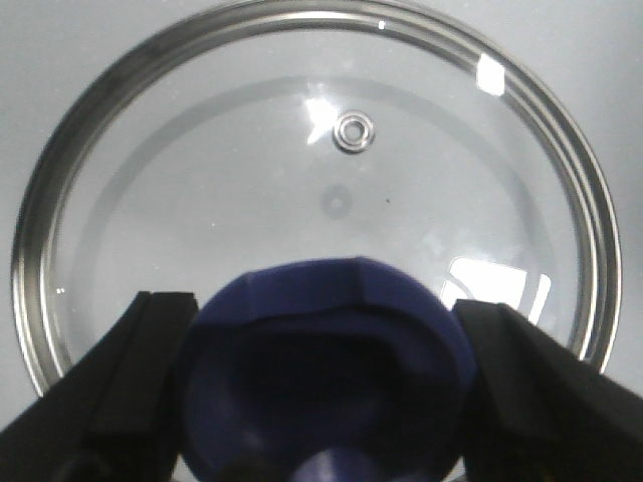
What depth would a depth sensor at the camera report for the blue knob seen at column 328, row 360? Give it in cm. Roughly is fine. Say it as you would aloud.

Nine centimetres.

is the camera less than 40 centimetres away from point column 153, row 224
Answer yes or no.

Yes.

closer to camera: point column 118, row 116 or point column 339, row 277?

Point column 339, row 277.

